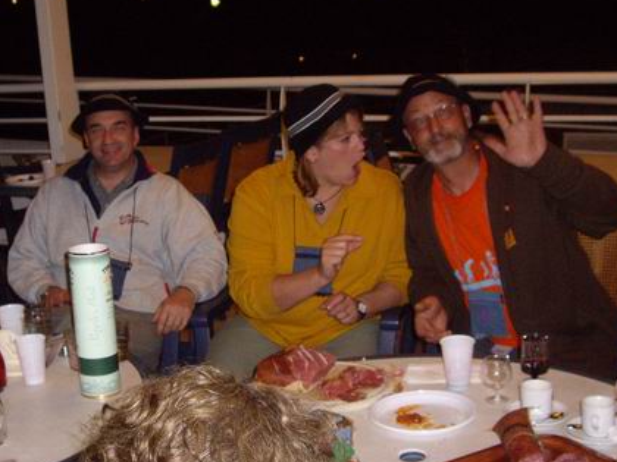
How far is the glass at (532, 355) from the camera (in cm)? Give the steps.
Edges: (534, 332), (534, 378)
Physical size ≈ 9.2 cm
Size in the image = 378 − 332 = 46 px
Focal length ≈ 1140 px
Distance from the camera = focal length × physical size ÷ size in the image = 1140 × 9.2 ÷ 46 = 228.0 cm
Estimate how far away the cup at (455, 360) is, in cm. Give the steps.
Edges: (458, 334), (452, 391)
Physical size ≈ 11.6 cm
Size in the image = √((458 − 452)² + (391 − 334)²) = 57 px
Distance from the camera = focal length × physical size ÷ size in the image = 1140 × 11.6 ÷ 57 = 232.0 cm
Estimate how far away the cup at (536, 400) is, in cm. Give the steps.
Edges: (536, 378), (536, 422)
Physical size ≈ 8.3 cm
Size in the image = 422 − 378 = 44 px
Distance from the camera = focal length × physical size ÷ size in the image = 1140 × 8.3 ÷ 44 = 215.0 cm
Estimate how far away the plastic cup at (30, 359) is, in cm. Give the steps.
Edges: (30, 333), (32, 386)
Physical size ≈ 12.2 cm
Size in the image = √((32 − 30)² + (386 − 333)²) = 53 px
Distance from the camera = focal length × physical size ÷ size in the image = 1140 × 12.2 ÷ 53 = 262.4 cm
